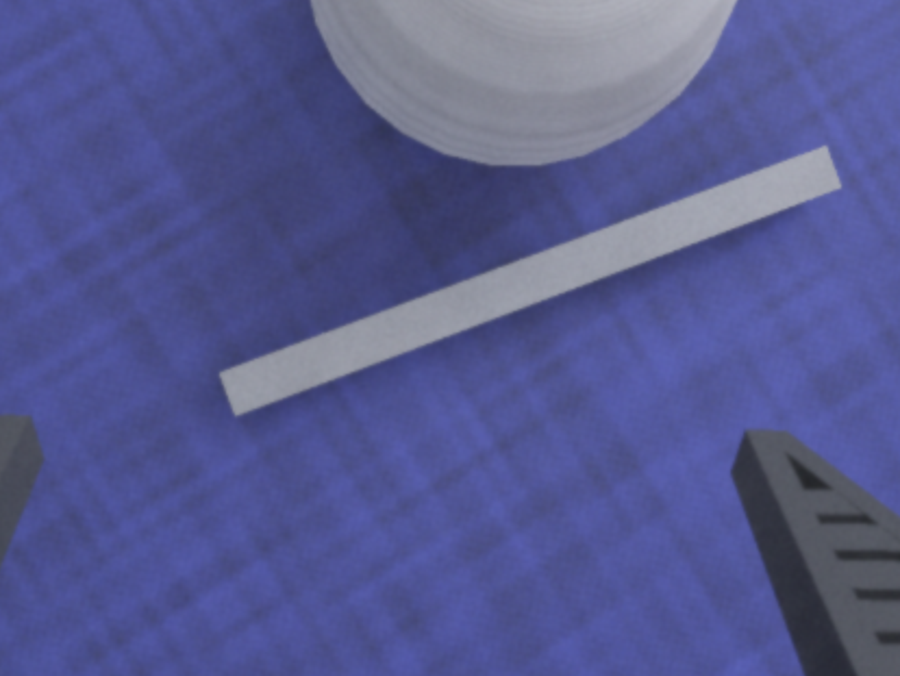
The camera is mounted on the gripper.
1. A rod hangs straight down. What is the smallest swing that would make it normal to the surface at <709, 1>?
~53°
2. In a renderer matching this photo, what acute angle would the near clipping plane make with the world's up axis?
~83°
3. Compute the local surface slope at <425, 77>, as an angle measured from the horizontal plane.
~63°
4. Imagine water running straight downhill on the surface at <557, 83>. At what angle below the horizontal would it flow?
~50°
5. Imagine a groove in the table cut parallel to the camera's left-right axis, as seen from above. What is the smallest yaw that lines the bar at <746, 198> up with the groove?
~21°
